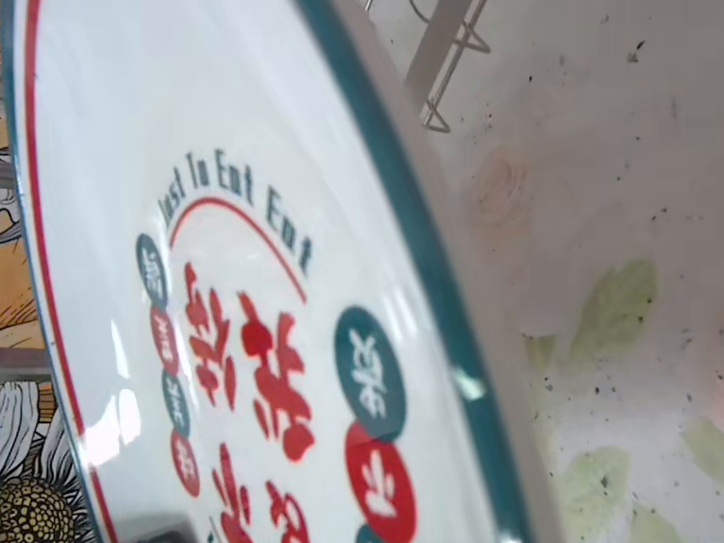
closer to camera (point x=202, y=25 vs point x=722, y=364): point x=202, y=25
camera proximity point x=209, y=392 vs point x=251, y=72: point x=251, y=72
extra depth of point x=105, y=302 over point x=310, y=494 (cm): 7
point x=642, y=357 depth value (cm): 23
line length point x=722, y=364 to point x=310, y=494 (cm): 16
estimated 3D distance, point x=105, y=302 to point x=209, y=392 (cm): 5
